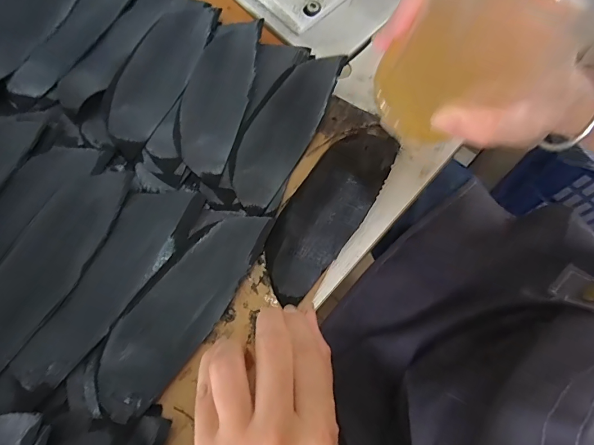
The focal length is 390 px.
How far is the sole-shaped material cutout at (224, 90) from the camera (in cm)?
28.4
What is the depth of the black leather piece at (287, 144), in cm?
28.1
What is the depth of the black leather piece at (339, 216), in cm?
26.2
